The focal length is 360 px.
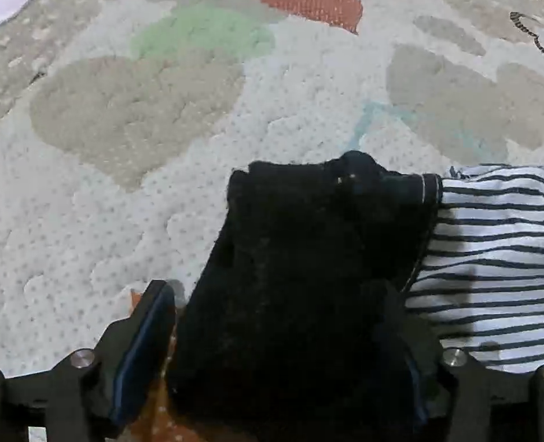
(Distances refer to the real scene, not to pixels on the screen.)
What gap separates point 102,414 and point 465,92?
256mm

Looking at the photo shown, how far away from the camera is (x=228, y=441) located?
3.68 inches

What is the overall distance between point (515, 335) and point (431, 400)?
0.066m

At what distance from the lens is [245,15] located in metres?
0.235

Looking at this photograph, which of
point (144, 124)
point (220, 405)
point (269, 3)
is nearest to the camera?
point (220, 405)

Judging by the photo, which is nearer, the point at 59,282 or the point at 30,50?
the point at 59,282

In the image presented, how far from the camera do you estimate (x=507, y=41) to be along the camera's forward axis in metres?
0.274

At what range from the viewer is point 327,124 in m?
0.173

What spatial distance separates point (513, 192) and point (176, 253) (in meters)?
0.128

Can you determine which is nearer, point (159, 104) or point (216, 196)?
point (216, 196)

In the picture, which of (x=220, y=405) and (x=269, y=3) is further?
(x=269, y=3)

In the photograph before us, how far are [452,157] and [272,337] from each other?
0.140 meters

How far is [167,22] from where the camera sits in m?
0.223

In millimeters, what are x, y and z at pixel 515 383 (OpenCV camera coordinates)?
(60, 41, 66)

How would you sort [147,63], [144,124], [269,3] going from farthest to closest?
[269,3] > [147,63] > [144,124]

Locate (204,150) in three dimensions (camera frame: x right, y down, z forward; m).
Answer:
(-0.031, -0.032, 0.157)

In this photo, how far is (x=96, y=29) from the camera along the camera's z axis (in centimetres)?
21.6

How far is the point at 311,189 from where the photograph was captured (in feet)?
0.346

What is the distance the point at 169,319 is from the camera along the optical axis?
0.108 m

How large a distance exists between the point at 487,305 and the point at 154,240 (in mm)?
124

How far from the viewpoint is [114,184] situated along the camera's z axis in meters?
0.142

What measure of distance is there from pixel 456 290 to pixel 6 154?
21.3 cm

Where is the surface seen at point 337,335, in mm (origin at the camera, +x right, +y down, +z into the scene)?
(17, 30, 89)
